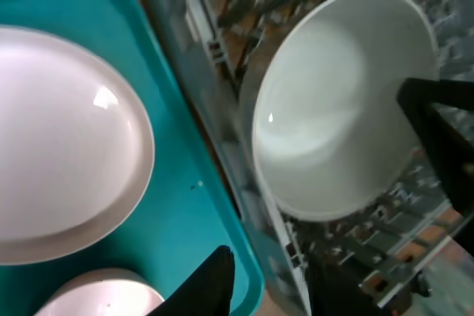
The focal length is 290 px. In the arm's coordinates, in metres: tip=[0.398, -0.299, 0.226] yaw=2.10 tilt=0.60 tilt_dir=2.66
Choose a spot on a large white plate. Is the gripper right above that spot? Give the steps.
Large white plate: pixel (73, 141)
Going straight down, the gripper lands at: (158, 161)
Gap right in the picture ≈ -0.072 m
Gap up in the picture ≈ 0.024 m
Picture right, in the arm's axes = (cos(yaw), sin(yaw)) = (cos(2.10), sin(2.10)) = (-0.505, 0.863)
Picture up, in the arm's axes = (-sin(yaw), cos(yaw)) = (-0.863, -0.505)
Move = gap right * picture right + gap up * picture up = -0.072 * (-0.505, 0.863) + 0.024 * (-0.863, -0.505) = (0.016, -0.074) m
Target = tip + move = (0.398, -0.299) + (0.016, -0.074) = (0.414, -0.373) m
Distance to move = sqrt(0.016^2 + (-0.074)^2) = 0.076 m
Lined up (within 0.02 m)? 0.076 >= 0.02, so no
